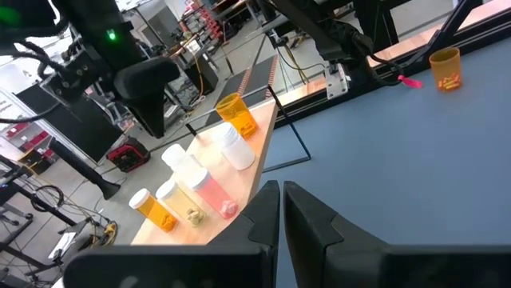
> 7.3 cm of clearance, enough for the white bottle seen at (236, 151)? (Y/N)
Y
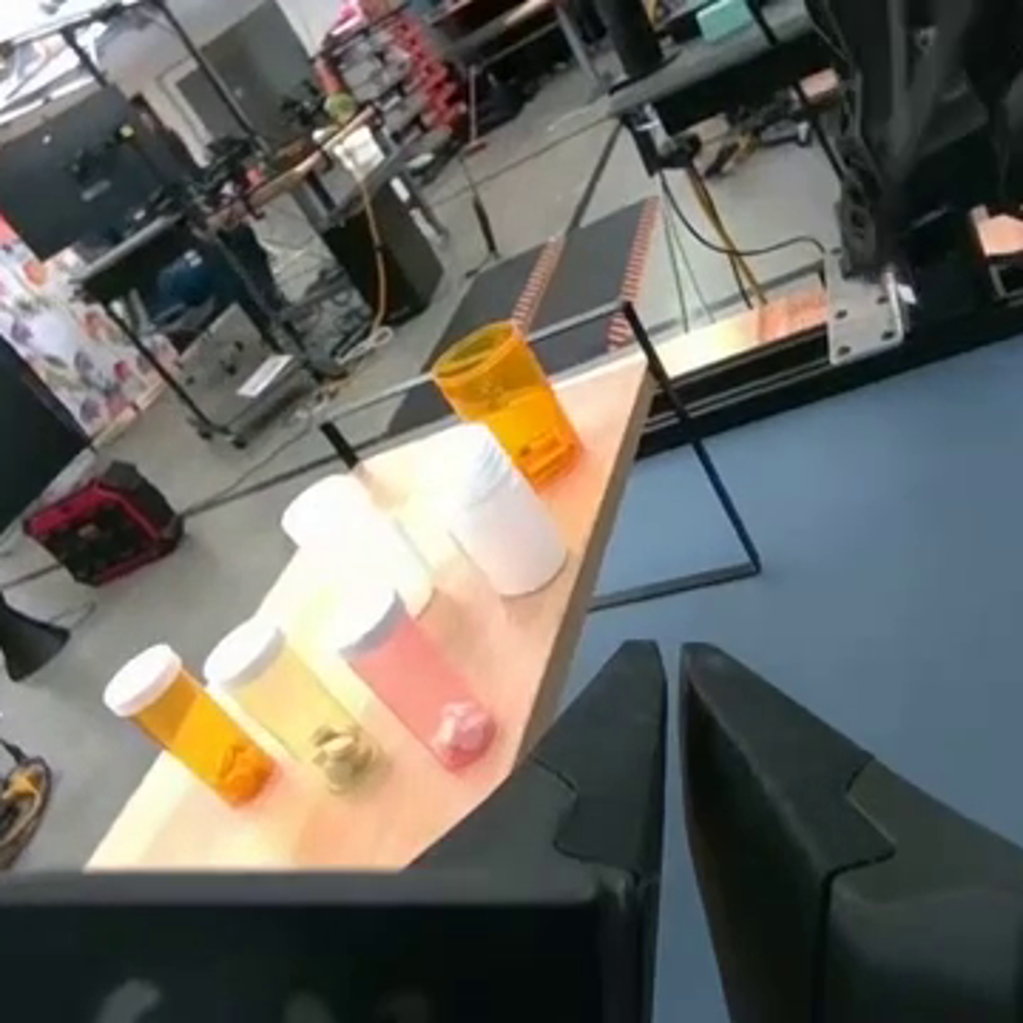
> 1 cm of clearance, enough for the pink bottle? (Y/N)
N
